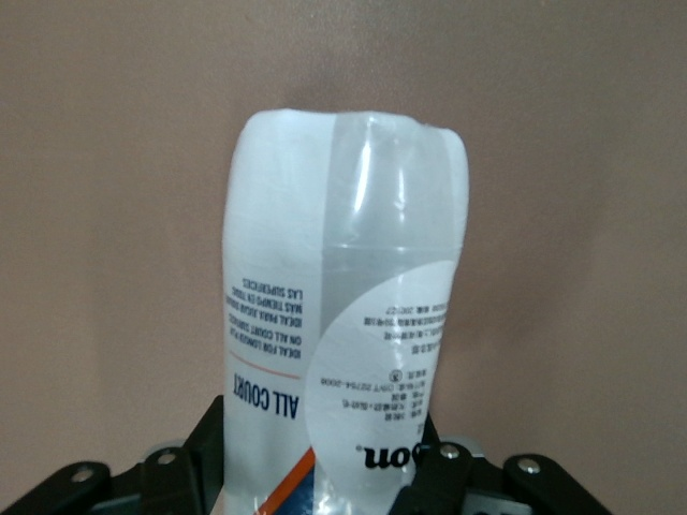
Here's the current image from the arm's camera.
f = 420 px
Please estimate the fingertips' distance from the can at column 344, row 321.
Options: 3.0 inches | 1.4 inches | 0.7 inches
3.0 inches
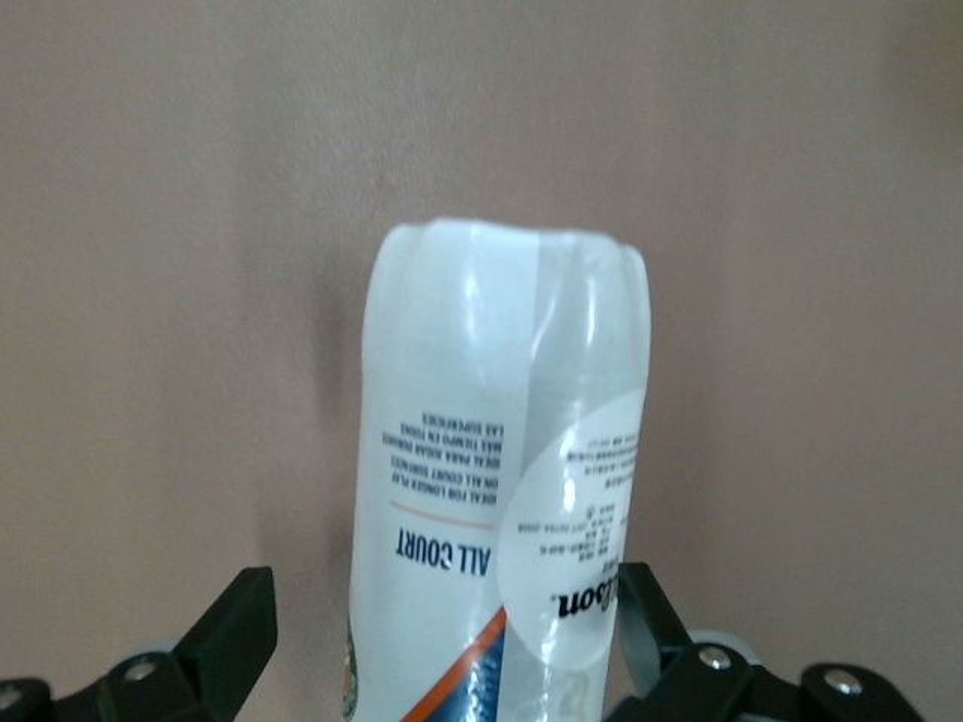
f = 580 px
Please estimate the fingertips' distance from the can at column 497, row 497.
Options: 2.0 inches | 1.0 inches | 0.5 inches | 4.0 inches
2.0 inches
